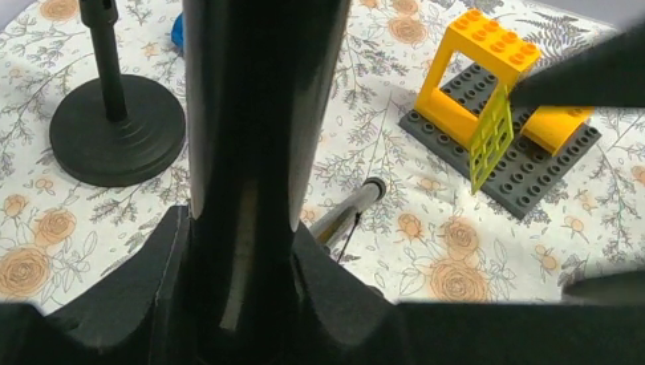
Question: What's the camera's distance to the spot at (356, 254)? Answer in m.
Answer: About 0.438 m.

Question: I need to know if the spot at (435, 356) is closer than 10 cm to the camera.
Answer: Yes.

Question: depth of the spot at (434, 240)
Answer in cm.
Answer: About 45.7 cm.

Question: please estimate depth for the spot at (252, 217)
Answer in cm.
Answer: About 9.0 cm.

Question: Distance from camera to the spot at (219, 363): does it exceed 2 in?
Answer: Yes.

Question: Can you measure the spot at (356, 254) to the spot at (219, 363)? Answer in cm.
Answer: About 32.0 cm.

